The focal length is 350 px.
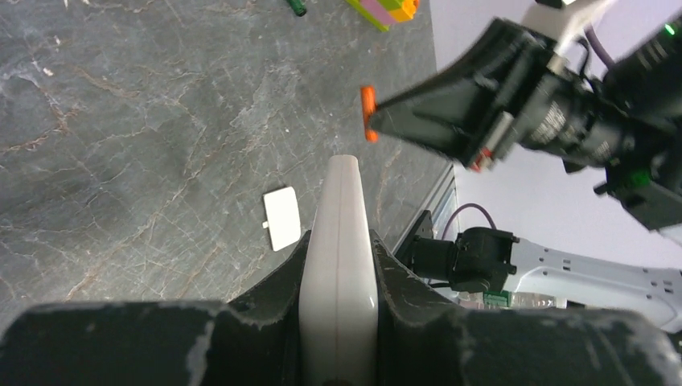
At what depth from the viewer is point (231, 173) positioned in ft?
0.82

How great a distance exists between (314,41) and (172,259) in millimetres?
230

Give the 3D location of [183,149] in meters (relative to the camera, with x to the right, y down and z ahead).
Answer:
(-0.102, -0.028, 0.216)

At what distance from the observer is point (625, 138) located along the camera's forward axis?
0.866ft

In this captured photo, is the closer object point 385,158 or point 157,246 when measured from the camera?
point 157,246

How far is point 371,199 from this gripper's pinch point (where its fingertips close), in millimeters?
296

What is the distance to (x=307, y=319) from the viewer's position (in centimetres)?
7.8

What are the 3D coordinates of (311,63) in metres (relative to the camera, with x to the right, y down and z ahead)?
(-0.033, -0.123, 0.325)

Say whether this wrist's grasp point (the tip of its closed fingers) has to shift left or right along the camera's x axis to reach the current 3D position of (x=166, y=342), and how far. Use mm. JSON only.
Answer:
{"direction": "left", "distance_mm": 19}

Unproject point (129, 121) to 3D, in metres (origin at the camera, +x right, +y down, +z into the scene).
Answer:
(-0.118, -0.040, 0.188)

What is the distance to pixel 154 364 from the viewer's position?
3.8 centimetres

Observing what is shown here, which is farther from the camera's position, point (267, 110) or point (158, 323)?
point (267, 110)

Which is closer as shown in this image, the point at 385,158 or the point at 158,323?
the point at 158,323

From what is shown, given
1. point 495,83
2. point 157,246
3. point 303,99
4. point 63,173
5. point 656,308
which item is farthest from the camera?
point 656,308

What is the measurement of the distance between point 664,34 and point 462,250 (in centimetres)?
32.7

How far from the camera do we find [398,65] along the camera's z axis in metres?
0.50

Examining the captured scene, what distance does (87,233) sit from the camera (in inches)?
6.79

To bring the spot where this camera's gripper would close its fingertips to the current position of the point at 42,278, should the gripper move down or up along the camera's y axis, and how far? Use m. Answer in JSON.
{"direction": "down", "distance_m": 0.020}

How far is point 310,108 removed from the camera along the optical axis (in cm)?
32.6

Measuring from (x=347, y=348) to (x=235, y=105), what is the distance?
0.706ft

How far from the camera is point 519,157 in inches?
27.91

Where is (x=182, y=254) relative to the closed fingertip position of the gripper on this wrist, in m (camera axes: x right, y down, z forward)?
(-0.102, 0.019, 0.069)

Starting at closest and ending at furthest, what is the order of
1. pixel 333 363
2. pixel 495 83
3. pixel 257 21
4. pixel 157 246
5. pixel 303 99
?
pixel 333 363, pixel 157 246, pixel 495 83, pixel 257 21, pixel 303 99

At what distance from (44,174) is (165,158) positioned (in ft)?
0.19

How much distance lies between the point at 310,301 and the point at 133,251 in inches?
6.25

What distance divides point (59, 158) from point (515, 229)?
0.82m

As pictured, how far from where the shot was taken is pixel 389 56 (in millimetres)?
476
